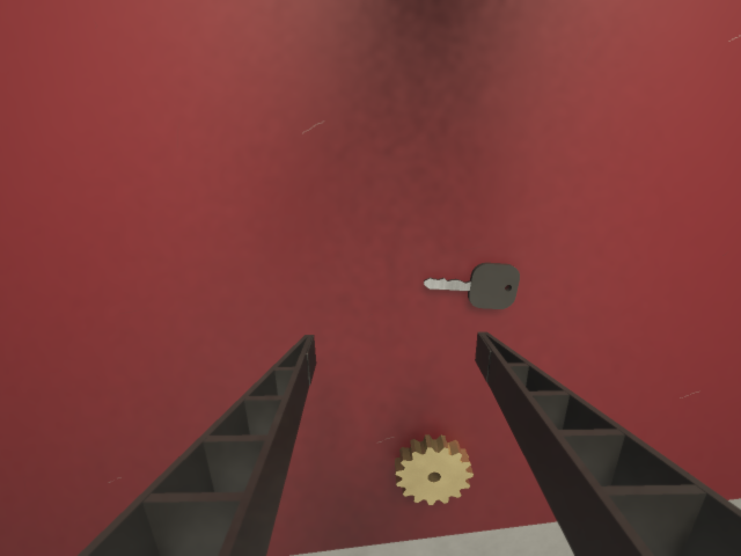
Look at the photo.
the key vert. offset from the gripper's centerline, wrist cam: up by 0.5 inches
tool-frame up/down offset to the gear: down by 4.8 inches
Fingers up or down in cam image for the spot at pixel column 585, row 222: up
